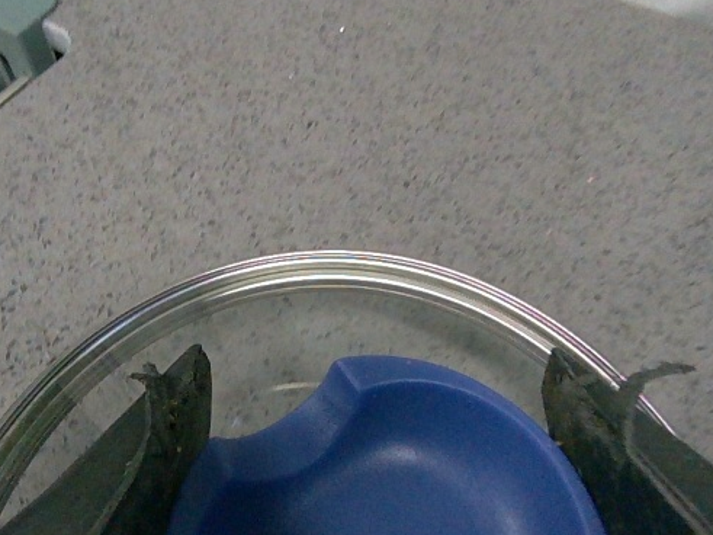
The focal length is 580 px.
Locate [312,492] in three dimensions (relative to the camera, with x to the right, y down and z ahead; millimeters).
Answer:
(-6, 32, 83)

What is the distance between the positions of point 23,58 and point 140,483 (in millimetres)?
269

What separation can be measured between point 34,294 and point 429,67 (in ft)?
0.645

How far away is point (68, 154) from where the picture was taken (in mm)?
219

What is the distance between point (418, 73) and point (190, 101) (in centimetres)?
10.5

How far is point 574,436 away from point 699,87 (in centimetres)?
26.3

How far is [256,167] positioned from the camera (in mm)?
226

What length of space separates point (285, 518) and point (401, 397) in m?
0.024

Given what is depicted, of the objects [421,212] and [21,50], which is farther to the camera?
[21,50]

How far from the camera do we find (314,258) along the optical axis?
0.155 metres

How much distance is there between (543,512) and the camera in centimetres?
8.1

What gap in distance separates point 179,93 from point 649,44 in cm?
23.9

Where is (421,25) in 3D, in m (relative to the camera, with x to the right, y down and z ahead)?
(0.033, -0.122, 0.295)

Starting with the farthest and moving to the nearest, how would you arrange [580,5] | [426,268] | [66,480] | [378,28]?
[580,5] > [378,28] > [426,268] > [66,480]

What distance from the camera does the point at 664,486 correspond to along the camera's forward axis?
0.237 ft

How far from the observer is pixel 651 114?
0.273 m

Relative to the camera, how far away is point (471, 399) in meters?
0.086

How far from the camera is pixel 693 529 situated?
0.222ft

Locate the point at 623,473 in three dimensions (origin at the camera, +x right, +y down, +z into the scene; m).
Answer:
(0.036, 0.027, 0.080)

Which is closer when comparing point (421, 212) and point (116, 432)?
point (116, 432)

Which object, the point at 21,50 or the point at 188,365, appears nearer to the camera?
the point at 188,365

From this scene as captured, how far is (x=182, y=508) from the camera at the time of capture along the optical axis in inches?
3.05

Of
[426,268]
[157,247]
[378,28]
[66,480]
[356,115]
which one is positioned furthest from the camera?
[378,28]
